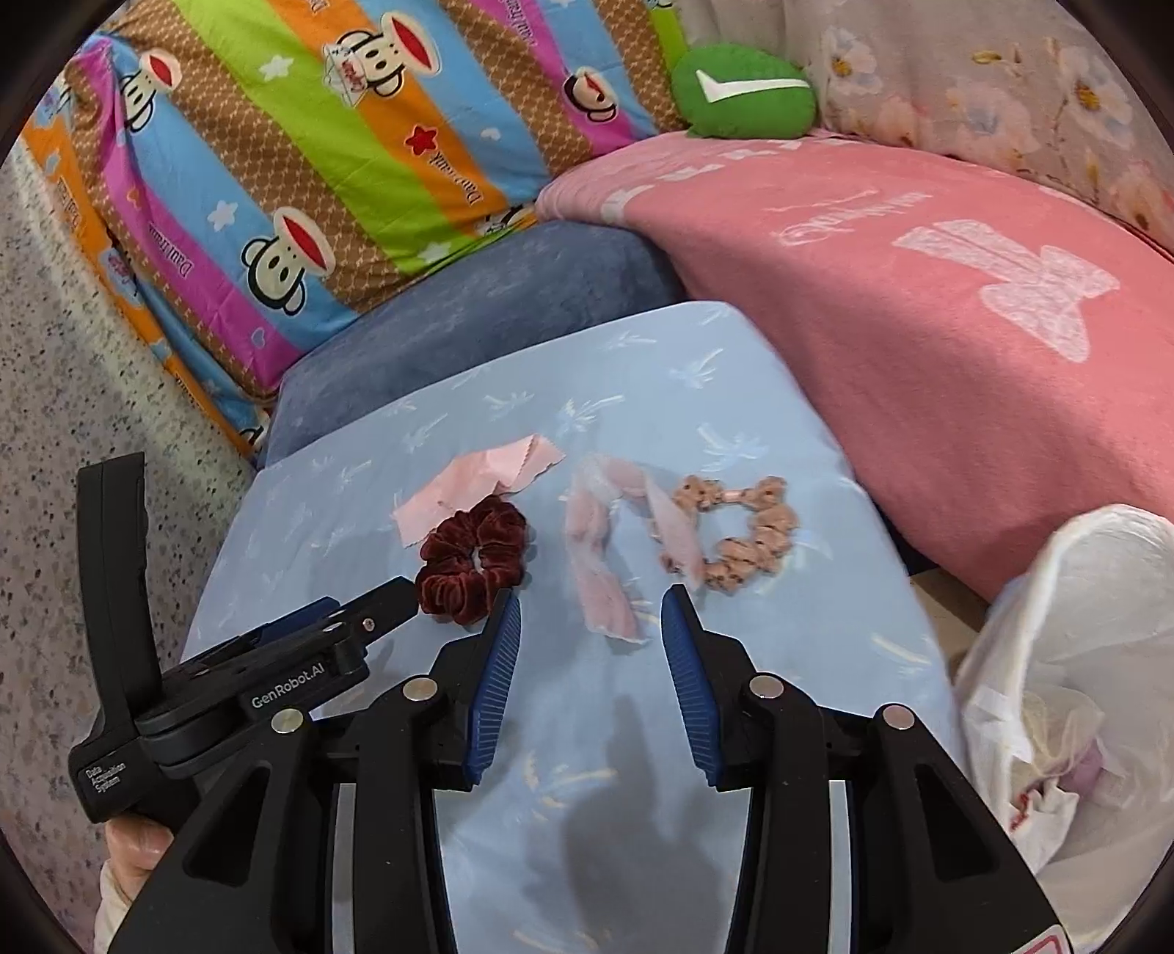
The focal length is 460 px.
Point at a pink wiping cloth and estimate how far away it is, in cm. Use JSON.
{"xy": [478, 481], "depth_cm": 32.3}
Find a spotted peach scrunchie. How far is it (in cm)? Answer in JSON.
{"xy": [755, 544], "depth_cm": 21.5}
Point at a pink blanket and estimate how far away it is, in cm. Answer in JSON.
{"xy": [916, 309], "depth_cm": 25.9}
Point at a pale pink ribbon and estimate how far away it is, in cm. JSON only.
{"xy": [595, 562], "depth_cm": 23.8}
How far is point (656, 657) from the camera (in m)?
0.208
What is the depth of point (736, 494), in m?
0.246
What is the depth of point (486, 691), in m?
0.083
